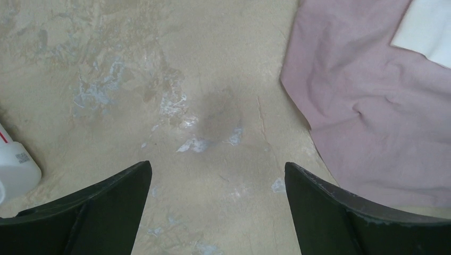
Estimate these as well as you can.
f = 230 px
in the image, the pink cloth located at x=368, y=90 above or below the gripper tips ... above
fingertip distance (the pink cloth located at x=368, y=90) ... 16.8 cm
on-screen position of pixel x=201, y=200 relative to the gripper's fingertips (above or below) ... below
